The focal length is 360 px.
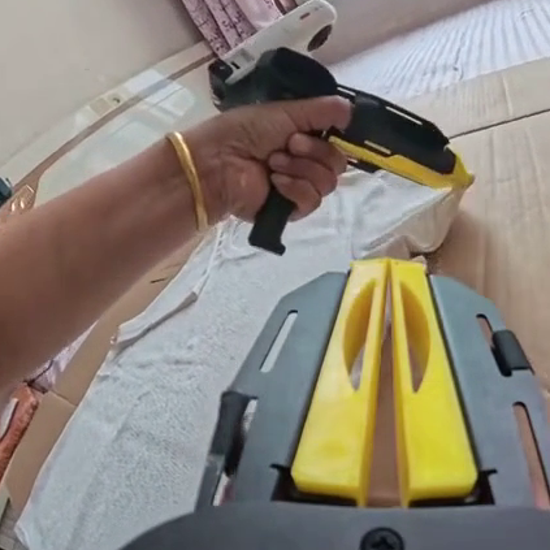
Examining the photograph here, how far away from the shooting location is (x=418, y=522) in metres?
0.045

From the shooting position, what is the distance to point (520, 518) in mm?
40

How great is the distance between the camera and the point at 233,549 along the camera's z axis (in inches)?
1.87

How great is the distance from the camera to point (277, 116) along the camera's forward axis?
0.650 feet

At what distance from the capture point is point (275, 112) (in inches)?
7.84

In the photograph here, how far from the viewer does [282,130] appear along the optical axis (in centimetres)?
19.9
